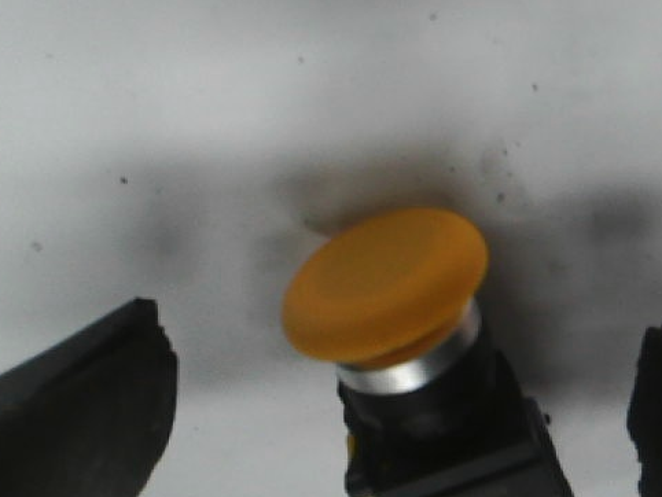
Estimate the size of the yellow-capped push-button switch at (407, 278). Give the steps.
True span ≈ 3.7 cm
Edge pixels: (292, 342), (481, 238)
Span in the image = √((481 − 292)² + (342 − 238)²) = 216 px
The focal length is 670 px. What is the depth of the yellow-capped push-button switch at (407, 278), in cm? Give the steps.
Distance = focal length × true span ÷ span in the image = 670 × 3.7 ÷ 216 = 11.5 cm
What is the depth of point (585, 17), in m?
0.125
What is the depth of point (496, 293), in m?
0.144
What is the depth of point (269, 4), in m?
0.121
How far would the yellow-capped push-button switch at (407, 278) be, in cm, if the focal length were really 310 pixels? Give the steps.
Distance = focal length × true span ÷ span in the image = 310 × 3.7 ÷ 216 = 5.3 cm
